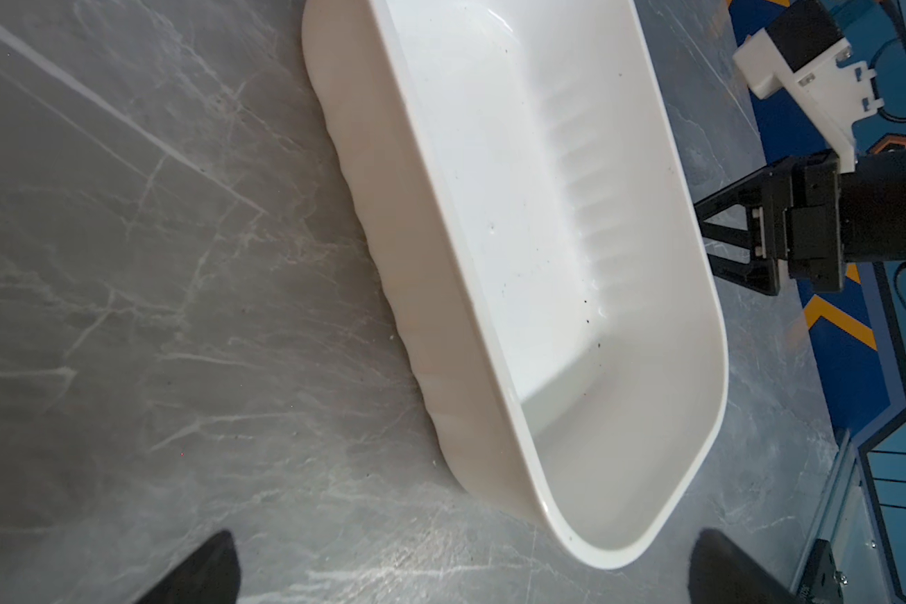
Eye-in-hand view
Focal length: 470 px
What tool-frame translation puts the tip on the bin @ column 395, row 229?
24 millimeters to the left, then 35 millimeters up, then 88 millimeters forward.
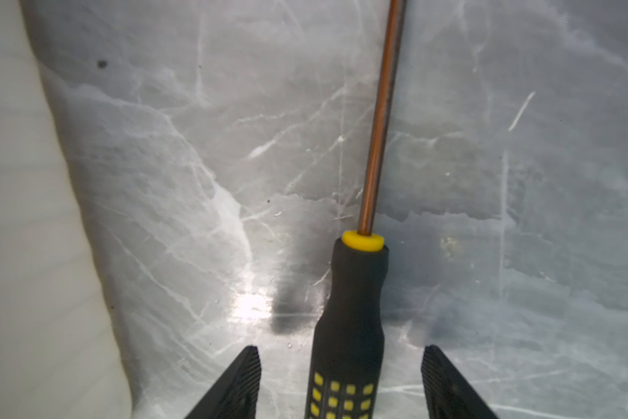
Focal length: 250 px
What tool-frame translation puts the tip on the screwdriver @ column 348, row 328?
2 millimeters to the right, then 20 millimeters up, then 4 millimeters back.
